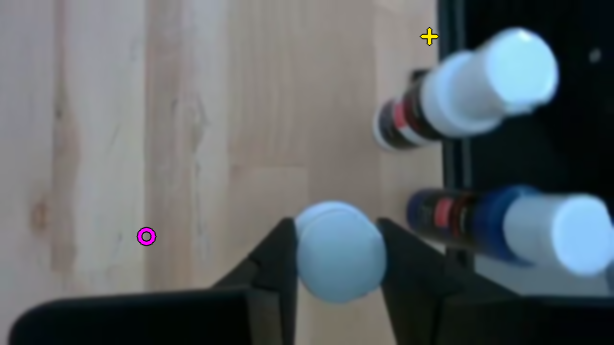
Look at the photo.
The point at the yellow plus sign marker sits 219 millimeters from the camera.
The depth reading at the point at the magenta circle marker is 180 millimeters.
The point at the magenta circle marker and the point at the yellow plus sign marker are 228 millimeters apart.
